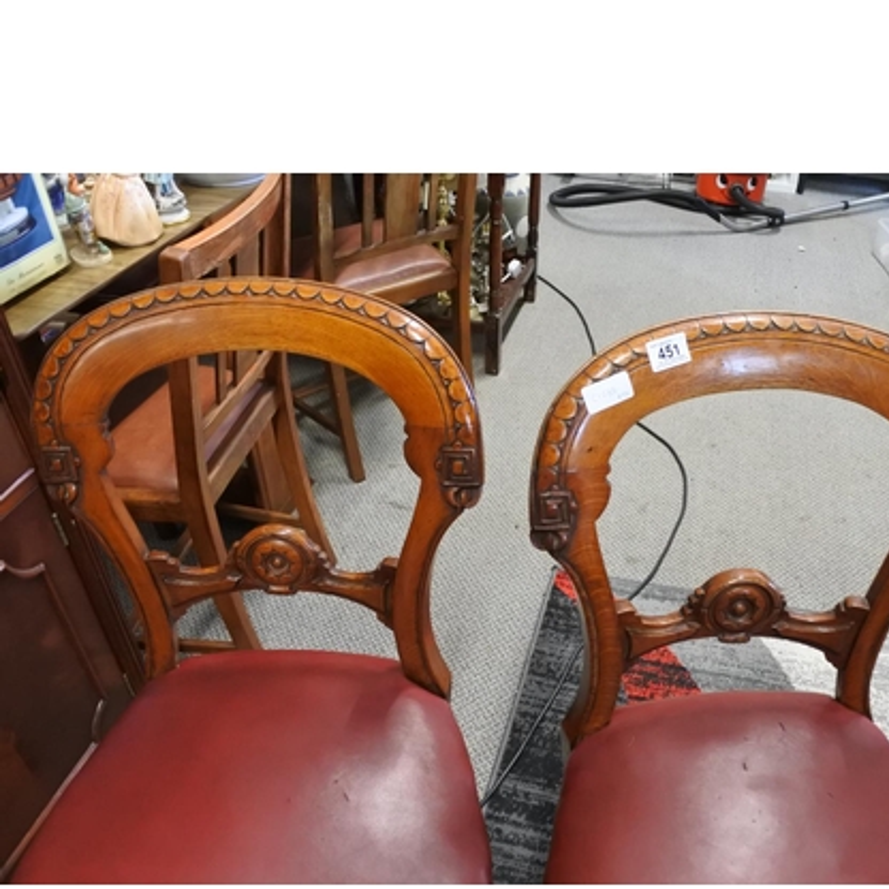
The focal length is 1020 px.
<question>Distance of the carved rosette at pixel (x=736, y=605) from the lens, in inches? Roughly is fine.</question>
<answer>about 40 inches</answer>
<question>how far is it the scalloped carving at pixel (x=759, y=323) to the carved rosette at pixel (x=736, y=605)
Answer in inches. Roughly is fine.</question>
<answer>about 11 inches</answer>
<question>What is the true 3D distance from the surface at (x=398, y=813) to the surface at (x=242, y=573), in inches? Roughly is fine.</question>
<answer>about 12 inches</answer>
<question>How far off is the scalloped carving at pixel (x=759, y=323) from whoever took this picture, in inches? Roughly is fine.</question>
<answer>about 36 inches</answer>
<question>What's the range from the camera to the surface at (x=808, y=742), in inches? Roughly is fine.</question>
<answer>about 41 inches</answer>
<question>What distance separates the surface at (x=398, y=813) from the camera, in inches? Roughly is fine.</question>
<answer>about 39 inches</answer>
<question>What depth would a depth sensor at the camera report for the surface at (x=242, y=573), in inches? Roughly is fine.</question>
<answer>about 42 inches</answer>
